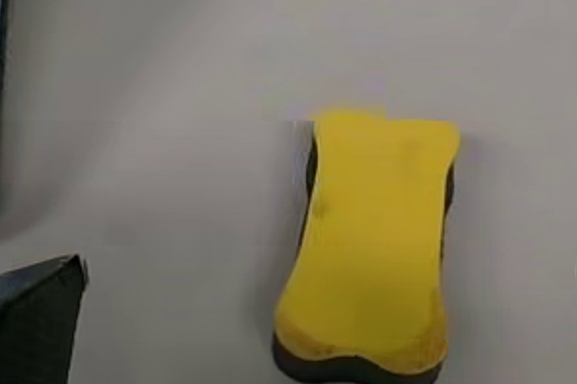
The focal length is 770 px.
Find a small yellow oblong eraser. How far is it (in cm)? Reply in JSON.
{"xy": [367, 244], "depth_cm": 18.2}
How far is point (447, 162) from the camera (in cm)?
19.1
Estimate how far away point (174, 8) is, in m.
0.229
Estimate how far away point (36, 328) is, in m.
0.085
